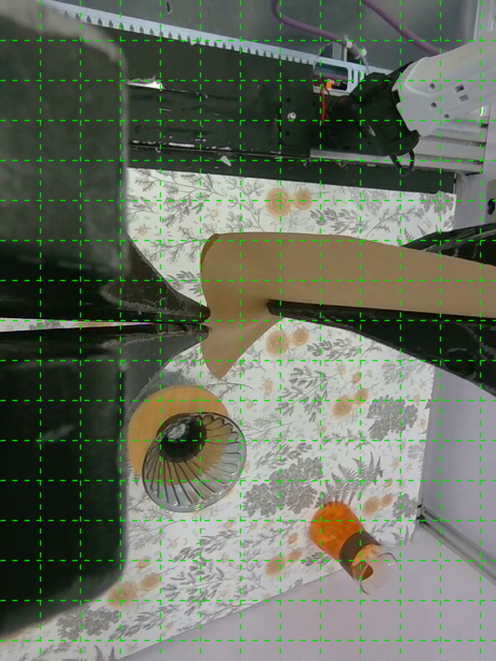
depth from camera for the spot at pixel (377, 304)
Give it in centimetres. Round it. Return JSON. {"result_cm": 13}
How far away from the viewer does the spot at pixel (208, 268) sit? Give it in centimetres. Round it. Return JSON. {"result_cm": 14}
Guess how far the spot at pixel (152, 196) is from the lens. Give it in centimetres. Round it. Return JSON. {"result_cm": 49}
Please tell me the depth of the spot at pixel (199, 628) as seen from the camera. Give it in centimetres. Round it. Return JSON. {"result_cm": 66}
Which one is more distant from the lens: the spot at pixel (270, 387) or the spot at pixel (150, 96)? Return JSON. {"result": "spot at pixel (270, 387)"}
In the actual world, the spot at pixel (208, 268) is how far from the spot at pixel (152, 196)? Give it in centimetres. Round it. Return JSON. {"result_cm": 39}
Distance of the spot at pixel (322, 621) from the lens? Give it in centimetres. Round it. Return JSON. {"result_cm": 68}
